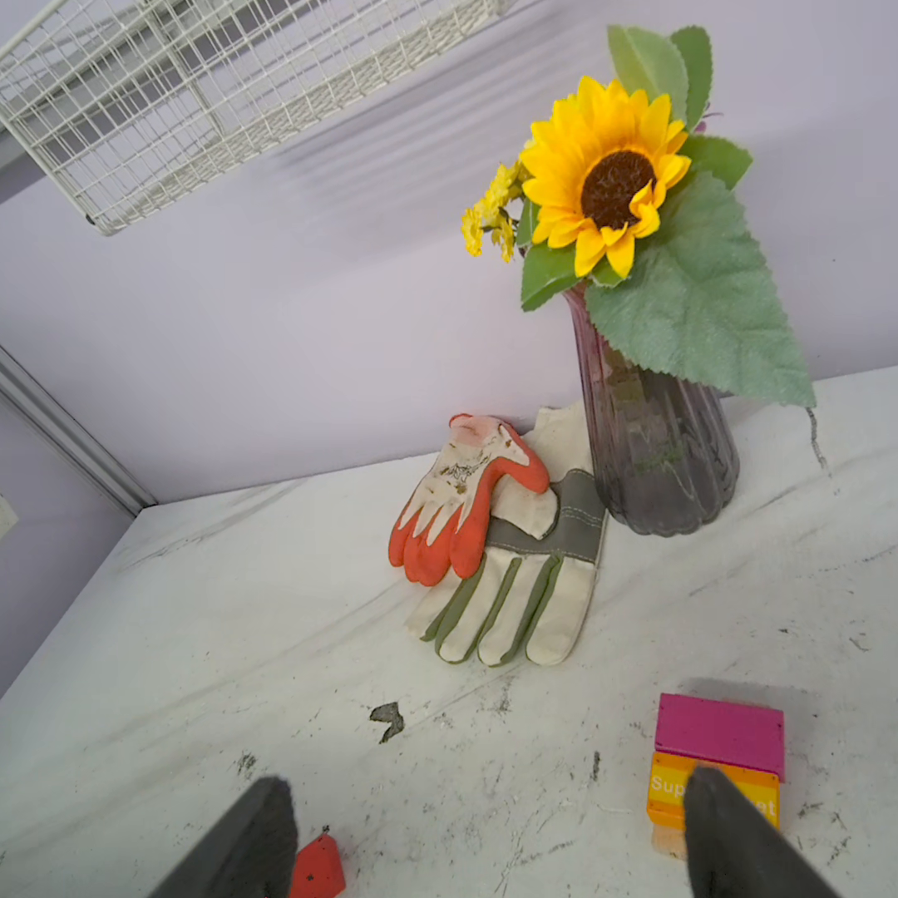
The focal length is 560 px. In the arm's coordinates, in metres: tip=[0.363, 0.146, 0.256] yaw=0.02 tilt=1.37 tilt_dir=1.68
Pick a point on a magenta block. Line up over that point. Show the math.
Magenta block: at (717, 735)
Spot straight below the gripper: below the image
Offset right in the image ≈ 0.044 m
Offset up in the image ≈ 0.102 m
Image right, in the arm's axes = (cos(yaw), sin(yaw)) = (cos(0.02), sin(0.02)) = (1.000, 0.020)
Image up, in the arm's axes = (-sin(yaw), cos(yaw)) = (-0.020, 1.000)
Move = offset right · image right + offset up · image up = 0.044 · (1.000, 0.020) + 0.102 · (-0.020, 1.000) = (0.042, 0.103) m
New position = tip + move = (0.363, 0.146) + (0.042, 0.103) = (0.405, 0.249) m
Length of the move = √(0.042² + 0.103²) = 0.111 m
Lined up before the move (within 0.02 m)? 0.111 ≥ 0.02, so no
